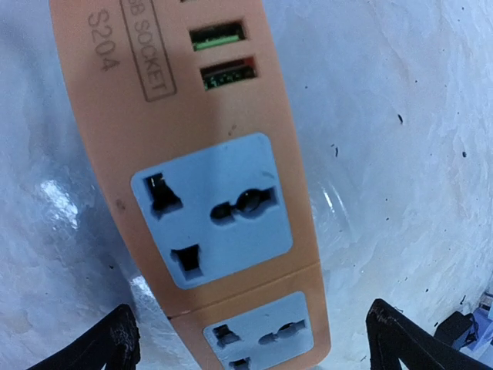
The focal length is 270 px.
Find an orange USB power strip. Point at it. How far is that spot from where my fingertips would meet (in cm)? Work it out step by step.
Where the fingertips would meet: at (250, 320), depth ≈ 9.4 cm
Orange USB power strip: at (175, 84), depth ≈ 5.2 cm
Ahead = object depth - fingertip depth = 5.2 - 9.4 = -4.2 cm
Right of the fingertips ≈ -1.6 cm
Down from the fingertips ≈ -7.1 cm
Distance = √(ahead² + right² + down²) = √((-4.2)² + (-1.6)² + (-7.1)²) = 8.4 cm
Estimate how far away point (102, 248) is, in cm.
8.9
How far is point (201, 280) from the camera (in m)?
0.065
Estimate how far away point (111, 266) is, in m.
0.092
